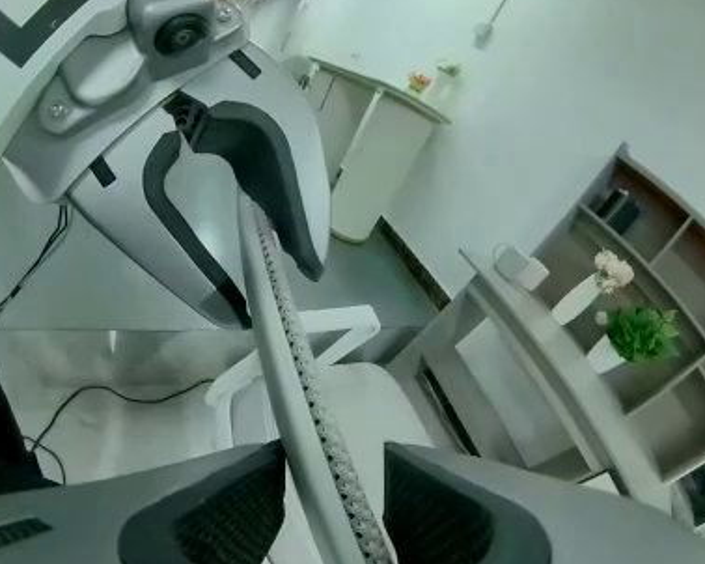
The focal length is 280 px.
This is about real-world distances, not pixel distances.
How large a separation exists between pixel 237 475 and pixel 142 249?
8.7 centimetres

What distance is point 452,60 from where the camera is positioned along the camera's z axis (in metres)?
1.362

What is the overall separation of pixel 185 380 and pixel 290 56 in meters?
2.989

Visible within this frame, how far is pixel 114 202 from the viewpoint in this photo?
8.4cm

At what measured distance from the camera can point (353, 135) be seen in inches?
70.25

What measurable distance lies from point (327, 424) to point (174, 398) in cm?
93.5

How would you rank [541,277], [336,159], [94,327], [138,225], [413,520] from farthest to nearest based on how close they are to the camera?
1. [336,159]
2. [541,277]
3. [94,327]
4. [138,225]
5. [413,520]

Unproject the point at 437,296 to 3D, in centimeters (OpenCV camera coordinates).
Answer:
(44.8, 7.0, 145.6)

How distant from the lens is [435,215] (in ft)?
4.975

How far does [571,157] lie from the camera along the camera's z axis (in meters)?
0.960

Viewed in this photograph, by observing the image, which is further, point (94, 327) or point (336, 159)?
point (336, 159)

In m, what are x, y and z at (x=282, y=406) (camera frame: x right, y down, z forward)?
(-0.024, 0.043, 0.089)

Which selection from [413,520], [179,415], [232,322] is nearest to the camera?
[413,520]

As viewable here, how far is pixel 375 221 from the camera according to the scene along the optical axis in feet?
5.238

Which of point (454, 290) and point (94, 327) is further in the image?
point (454, 290)

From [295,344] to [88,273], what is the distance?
93.2 centimetres

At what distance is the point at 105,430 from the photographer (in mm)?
585

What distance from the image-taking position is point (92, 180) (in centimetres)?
7.8

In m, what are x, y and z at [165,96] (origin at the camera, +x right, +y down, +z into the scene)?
(-0.069, -0.072, 0.085)

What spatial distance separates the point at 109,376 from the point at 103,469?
0.277m

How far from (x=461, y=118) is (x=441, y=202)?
0.480 meters

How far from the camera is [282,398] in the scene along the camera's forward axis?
90 millimetres
